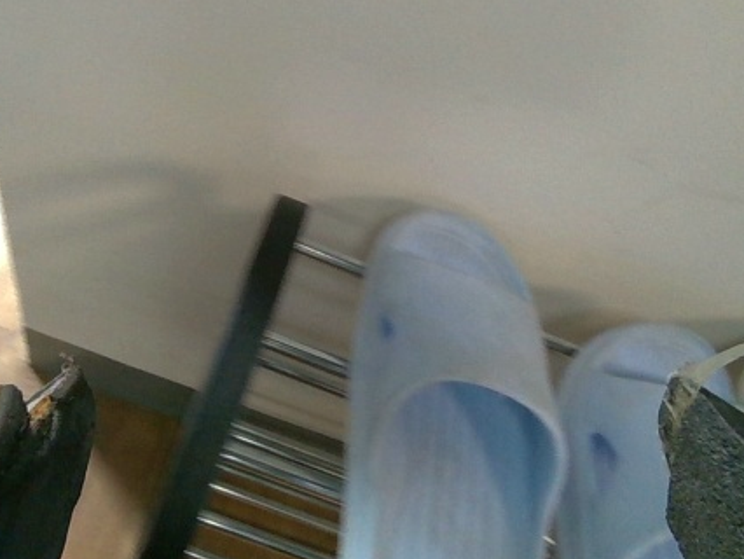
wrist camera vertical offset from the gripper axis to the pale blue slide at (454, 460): Down 16.8 cm.
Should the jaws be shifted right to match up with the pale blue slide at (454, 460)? Yes.
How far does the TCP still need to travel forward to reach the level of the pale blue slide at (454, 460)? 14.4 cm.
